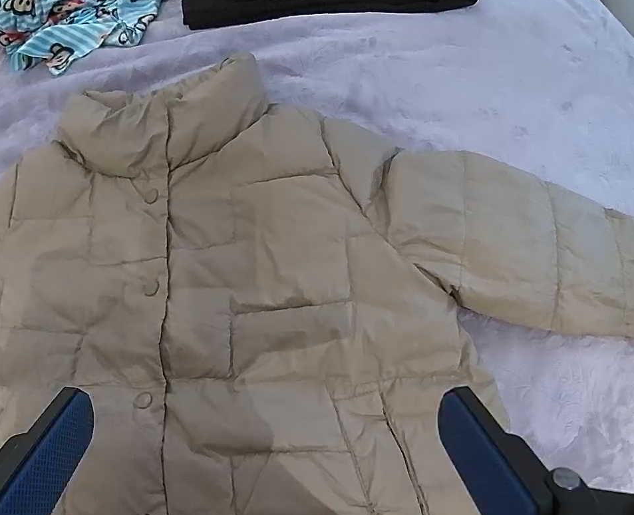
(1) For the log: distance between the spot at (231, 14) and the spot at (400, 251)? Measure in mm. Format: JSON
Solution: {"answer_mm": 441}
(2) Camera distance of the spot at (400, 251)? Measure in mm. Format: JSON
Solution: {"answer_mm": 344}
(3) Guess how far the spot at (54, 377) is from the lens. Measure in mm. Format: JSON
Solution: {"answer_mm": 301}
